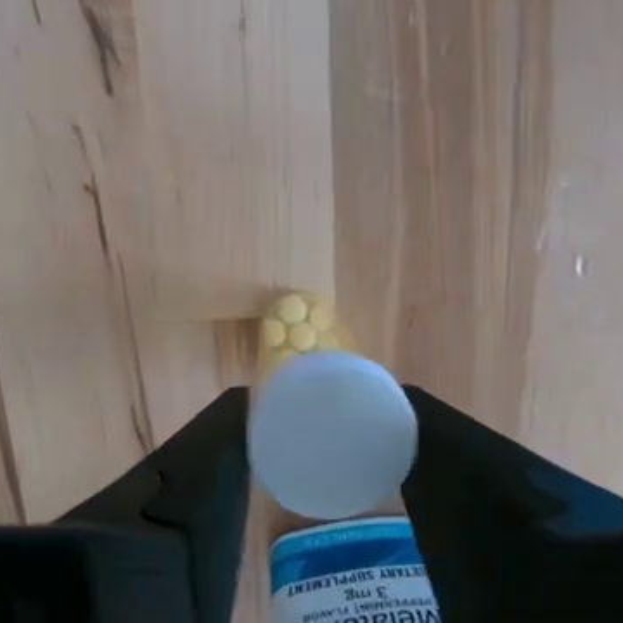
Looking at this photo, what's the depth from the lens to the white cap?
Roughly 85mm
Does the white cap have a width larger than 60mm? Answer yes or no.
No
